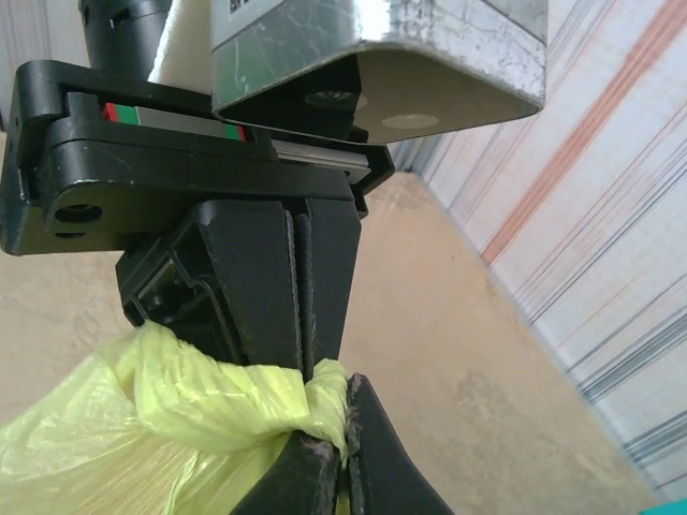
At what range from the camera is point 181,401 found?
0.276ft

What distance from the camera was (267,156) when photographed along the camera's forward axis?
10.0 centimetres

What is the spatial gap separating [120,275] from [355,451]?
0.09 meters

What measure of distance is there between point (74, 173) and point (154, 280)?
0.04 meters

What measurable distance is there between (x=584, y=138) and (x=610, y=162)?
0.06 meters

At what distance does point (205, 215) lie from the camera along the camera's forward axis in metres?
0.09

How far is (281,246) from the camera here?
97 millimetres

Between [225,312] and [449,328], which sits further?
[449,328]

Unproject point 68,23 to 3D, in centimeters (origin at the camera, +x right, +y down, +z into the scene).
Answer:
(-37.6, -31.9, 57.7)

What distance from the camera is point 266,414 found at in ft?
0.27

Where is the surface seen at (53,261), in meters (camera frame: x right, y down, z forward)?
(-0.309, 0.007, 0.450)

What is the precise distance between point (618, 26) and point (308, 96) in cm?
67.9

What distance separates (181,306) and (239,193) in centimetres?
4.0

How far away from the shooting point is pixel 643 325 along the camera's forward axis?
53.0 centimetres

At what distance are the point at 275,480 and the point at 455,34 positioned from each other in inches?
2.52

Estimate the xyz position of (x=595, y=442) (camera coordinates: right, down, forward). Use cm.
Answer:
(31.1, 23.0, 51.2)

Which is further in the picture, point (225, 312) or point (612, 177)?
point (612, 177)

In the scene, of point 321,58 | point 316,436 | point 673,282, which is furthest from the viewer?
point 673,282

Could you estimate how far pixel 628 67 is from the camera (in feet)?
1.81

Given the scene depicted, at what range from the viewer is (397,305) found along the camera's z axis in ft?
1.89

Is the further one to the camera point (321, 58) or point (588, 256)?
point (588, 256)

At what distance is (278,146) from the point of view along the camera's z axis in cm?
11.4

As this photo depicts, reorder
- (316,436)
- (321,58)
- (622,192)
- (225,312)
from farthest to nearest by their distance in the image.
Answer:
(622,192) > (225,312) > (316,436) > (321,58)
